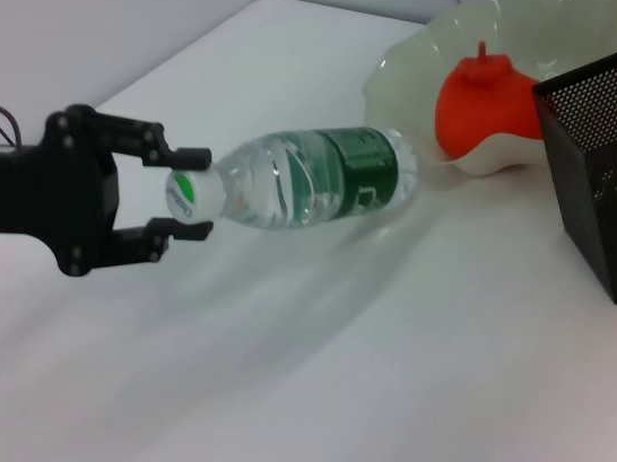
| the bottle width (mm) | 62 |
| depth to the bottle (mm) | 423 |
